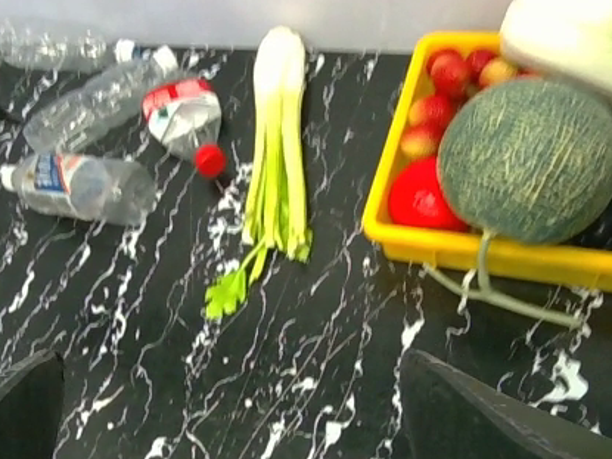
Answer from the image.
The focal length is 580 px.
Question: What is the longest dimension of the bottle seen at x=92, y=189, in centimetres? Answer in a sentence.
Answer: The maximum extent of the bottle seen at x=92, y=189 is roughly 19.4 cm.

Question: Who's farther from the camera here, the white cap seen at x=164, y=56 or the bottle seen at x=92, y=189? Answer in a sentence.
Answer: As for the white cap seen at x=164, y=56 and the bottle seen at x=92, y=189, the farther away is the white cap.

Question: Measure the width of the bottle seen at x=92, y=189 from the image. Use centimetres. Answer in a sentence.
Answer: The bottle seen at x=92, y=189 has a width of 6.9 cm.

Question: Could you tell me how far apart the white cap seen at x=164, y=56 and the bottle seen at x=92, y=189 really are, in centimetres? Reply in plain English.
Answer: Straight-line distance, the white cap seen at x=164, y=56 to the bottle seen at x=92, y=189: 22.0 cm.

